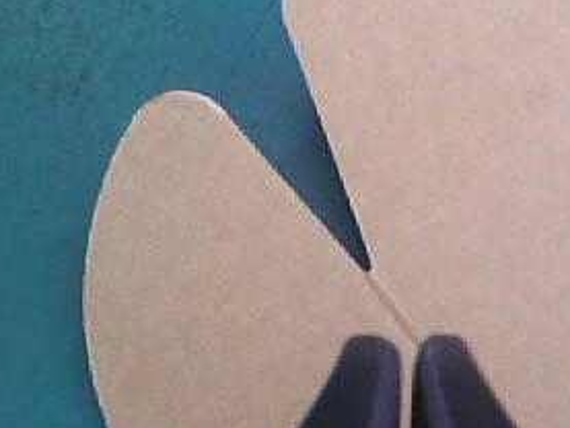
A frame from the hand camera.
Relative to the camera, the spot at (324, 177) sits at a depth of three hundred sixty-four millimetres.
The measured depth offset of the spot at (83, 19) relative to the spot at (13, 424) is fifty-six millimetres.
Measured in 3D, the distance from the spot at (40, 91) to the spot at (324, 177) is one hundred fourteen millimetres.
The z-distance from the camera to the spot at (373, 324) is three hundred five millimetres.
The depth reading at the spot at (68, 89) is three hundred ninety-one millimetres.
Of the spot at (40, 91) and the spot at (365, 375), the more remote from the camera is the spot at (40, 91).
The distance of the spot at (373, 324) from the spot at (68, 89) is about one hundred fifty-nine millimetres.
